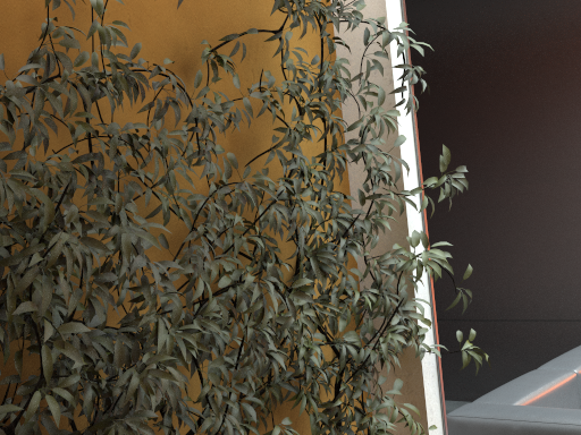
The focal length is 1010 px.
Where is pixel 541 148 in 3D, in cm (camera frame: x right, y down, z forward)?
(171, -47, 696)

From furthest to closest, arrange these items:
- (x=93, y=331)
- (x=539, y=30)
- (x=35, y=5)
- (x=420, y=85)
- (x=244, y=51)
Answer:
(x=420, y=85) → (x=539, y=30) → (x=244, y=51) → (x=35, y=5) → (x=93, y=331)

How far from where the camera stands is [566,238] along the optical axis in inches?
272

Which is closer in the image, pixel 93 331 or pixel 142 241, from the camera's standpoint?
pixel 93 331

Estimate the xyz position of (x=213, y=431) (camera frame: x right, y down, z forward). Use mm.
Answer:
(-212, 591, 2780)

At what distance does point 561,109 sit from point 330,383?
3643 mm

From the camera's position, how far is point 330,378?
392 centimetres

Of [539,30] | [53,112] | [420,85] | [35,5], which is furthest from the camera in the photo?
[420,85]

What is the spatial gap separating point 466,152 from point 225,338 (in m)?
4.65

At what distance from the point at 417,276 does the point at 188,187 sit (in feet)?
3.01

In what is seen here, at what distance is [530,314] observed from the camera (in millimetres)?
7121

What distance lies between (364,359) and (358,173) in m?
0.86

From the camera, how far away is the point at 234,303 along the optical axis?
3253 millimetres

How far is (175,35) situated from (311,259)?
0.88m

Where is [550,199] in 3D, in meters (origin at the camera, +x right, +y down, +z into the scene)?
(1.77, -0.12, 6.96)

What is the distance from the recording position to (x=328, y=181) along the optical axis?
3.61m

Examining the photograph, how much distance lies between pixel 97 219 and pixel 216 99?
851 millimetres

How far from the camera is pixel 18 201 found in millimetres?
2370

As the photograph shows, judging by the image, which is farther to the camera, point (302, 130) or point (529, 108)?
point (529, 108)

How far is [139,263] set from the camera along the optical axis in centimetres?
243

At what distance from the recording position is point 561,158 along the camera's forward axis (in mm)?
6890

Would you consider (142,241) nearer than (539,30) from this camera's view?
Yes

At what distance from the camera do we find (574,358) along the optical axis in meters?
5.37
